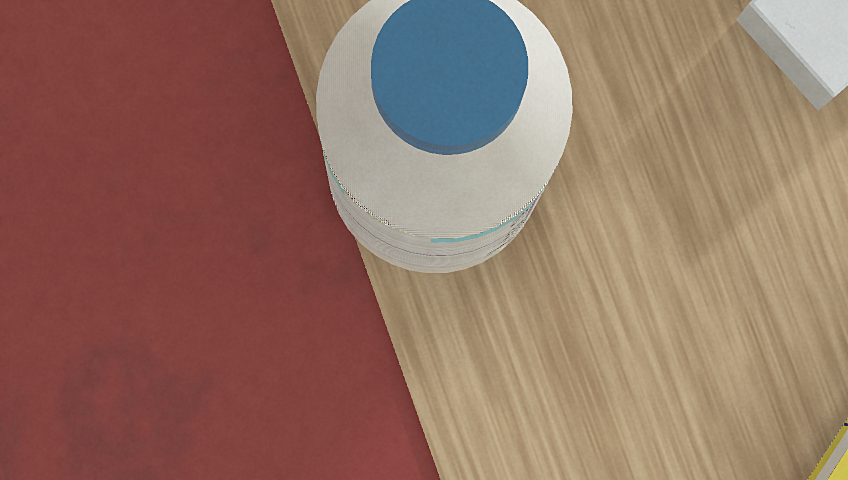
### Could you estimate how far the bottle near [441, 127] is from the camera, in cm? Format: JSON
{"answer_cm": 44.1}

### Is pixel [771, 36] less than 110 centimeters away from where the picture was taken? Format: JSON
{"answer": true}

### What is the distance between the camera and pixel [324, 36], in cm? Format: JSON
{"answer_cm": 58.6}

